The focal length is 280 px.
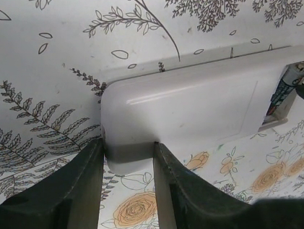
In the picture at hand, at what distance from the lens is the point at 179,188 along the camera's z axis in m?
0.09

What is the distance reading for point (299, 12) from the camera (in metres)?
0.17

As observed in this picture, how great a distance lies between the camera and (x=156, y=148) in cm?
13.2

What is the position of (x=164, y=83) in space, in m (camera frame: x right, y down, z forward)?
(0.005, -0.014, 0.131)

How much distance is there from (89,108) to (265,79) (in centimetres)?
9.7

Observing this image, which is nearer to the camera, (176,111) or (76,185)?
(76,185)

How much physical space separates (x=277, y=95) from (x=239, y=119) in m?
0.03

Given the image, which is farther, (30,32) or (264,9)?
(264,9)

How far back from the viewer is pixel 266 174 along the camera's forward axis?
0.927ft

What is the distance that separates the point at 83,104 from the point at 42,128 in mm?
22

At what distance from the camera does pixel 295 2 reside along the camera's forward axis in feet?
0.52

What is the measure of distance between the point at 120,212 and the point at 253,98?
0.391 ft

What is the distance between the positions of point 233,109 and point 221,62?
0.092ft

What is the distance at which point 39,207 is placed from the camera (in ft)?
0.21

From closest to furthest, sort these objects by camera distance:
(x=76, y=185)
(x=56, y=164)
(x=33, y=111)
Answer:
1. (x=76, y=185)
2. (x=33, y=111)
3. (x=56, y=164)

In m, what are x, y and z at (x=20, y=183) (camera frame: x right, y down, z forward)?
(-0.069, 0.036, 0.144)

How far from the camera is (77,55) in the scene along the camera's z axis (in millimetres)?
117

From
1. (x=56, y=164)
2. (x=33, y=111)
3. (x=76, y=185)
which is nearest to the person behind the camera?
(x=76, y=185)

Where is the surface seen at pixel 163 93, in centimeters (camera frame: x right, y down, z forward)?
(0.5, -0.9, 13.0)

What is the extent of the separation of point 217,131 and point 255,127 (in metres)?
0.03

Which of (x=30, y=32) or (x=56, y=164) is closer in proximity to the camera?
(x=30, y=32)

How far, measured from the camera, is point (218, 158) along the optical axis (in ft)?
0.72

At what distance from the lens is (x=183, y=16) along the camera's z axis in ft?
0.43
